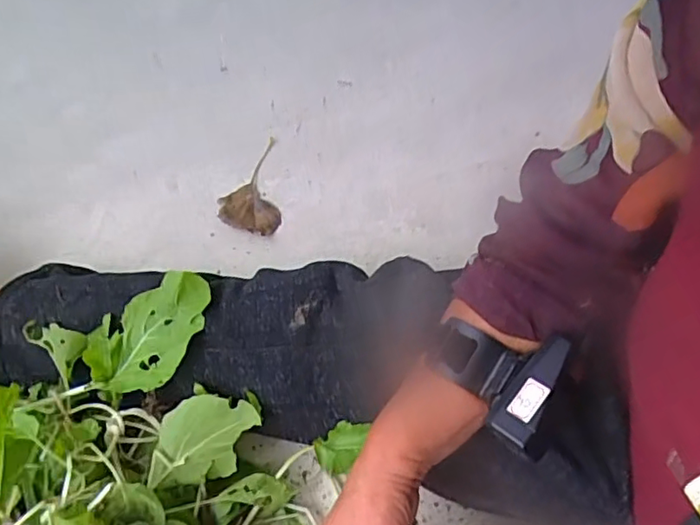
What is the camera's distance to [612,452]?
35.2cm

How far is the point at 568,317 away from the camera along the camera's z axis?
0.350 metres

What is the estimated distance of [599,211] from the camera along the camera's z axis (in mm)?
317

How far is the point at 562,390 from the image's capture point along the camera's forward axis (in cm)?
32.9

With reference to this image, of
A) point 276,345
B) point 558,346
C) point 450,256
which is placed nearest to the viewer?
point 558,346

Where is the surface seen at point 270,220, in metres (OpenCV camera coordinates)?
(-0.089, -0.047, 0.651)

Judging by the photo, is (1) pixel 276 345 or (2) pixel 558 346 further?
(1) pixel 276 345

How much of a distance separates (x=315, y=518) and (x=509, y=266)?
0.264 metres

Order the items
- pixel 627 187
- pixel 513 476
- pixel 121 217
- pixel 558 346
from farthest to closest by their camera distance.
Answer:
pixel 121 217 > pixel 513 476 > pixel 558 346 > pixel 627 187

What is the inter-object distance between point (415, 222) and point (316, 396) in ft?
0.853

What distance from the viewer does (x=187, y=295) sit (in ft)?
1.569

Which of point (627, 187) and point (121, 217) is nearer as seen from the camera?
point (627, 187)

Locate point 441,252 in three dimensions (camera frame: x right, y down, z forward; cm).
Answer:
(9.5, -1.0, 60.3)

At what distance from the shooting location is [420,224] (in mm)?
628

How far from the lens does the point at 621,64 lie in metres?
0.278

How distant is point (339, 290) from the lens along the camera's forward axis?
44.3 cm

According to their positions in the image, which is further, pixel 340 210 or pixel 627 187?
pixel 340 210

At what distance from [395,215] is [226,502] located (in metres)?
0.336

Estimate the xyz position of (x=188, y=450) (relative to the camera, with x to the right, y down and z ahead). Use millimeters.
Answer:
(-124, 144, 446)

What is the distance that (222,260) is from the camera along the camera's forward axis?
632mm

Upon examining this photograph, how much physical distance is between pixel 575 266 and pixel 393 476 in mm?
165

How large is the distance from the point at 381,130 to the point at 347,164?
6.8cm

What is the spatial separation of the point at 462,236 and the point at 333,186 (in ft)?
0.529
